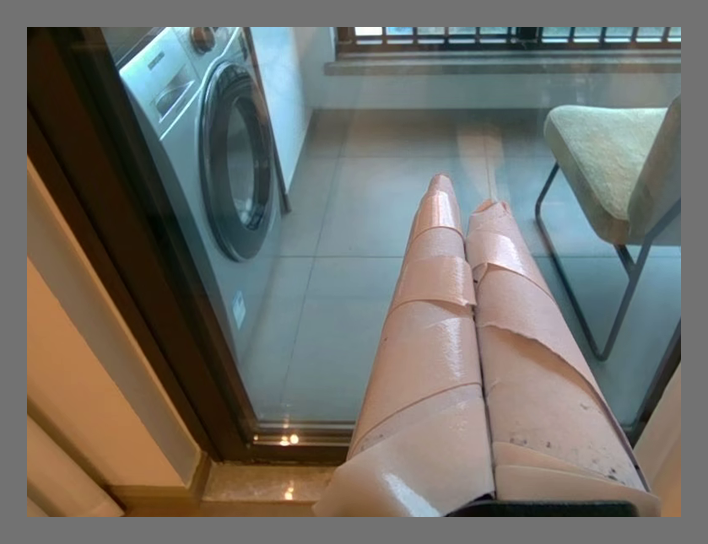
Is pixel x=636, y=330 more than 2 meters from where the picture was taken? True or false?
False.
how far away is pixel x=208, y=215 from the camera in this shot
0.925 meters.
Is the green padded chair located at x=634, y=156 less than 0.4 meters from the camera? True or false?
False.
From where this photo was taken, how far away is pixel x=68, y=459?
1.088 meters.
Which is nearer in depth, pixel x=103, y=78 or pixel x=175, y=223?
Pixel x=103, y=78.
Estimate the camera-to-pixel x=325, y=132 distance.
0.787 meters.
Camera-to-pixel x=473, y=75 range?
0.689 meters.
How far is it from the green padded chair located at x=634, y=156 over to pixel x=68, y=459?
1.113 meters.
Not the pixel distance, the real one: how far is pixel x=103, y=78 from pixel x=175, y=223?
0.243 meters.
